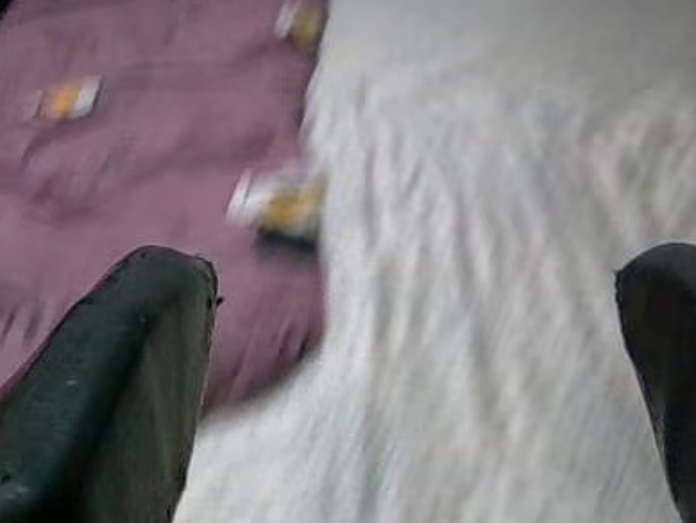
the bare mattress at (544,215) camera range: 23.5 in
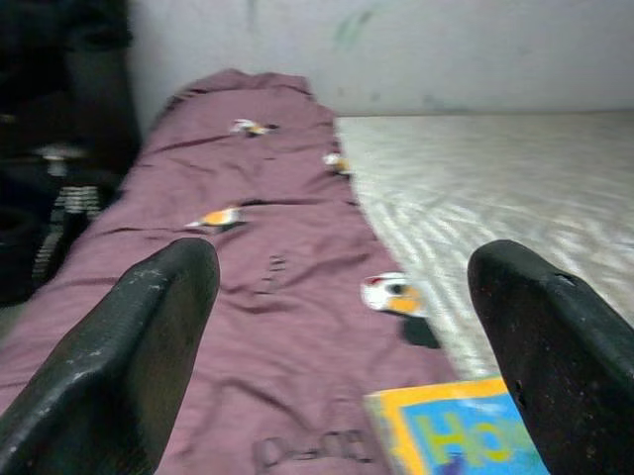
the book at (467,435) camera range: 13.2 in
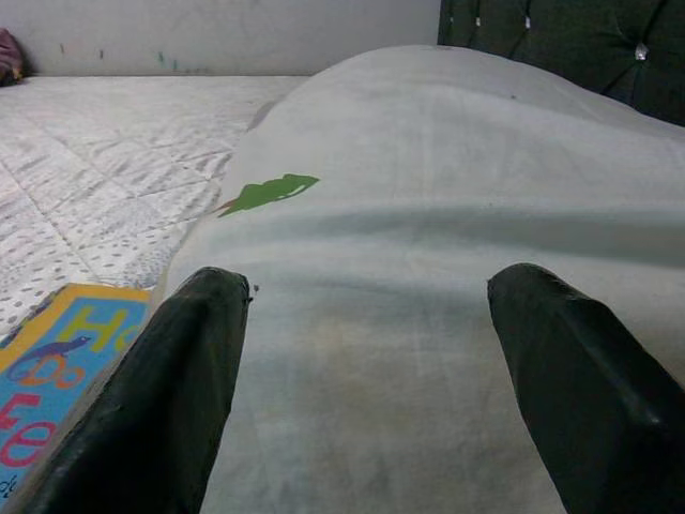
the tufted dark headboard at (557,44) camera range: 20.4 in
